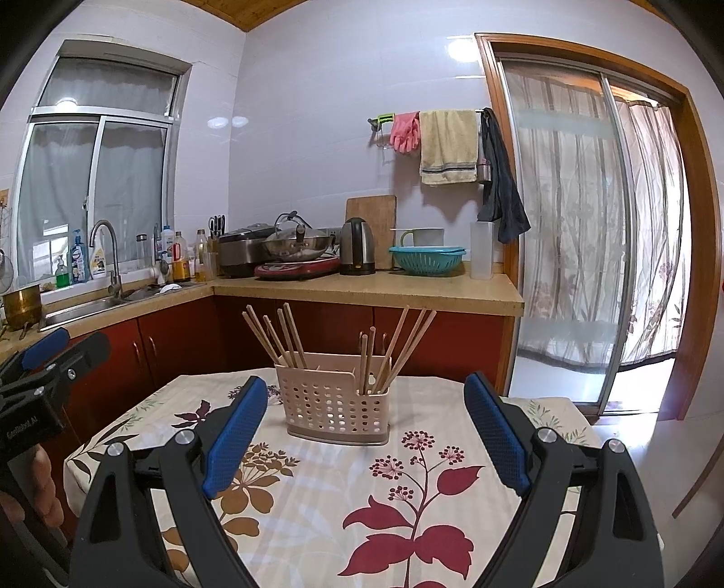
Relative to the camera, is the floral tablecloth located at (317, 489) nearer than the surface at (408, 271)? yes
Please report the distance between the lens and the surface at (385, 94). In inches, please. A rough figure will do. 43
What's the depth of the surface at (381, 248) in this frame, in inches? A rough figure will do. 48
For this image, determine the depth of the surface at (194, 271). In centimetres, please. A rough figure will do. 122
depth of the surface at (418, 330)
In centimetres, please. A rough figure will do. 42
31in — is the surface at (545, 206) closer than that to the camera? no
